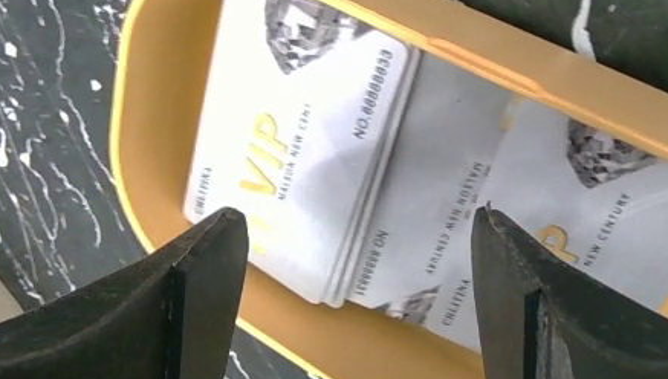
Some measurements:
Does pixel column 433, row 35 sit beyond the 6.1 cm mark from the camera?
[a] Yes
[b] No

a

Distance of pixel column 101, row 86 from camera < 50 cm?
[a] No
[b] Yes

b

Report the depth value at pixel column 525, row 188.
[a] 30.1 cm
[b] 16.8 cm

b

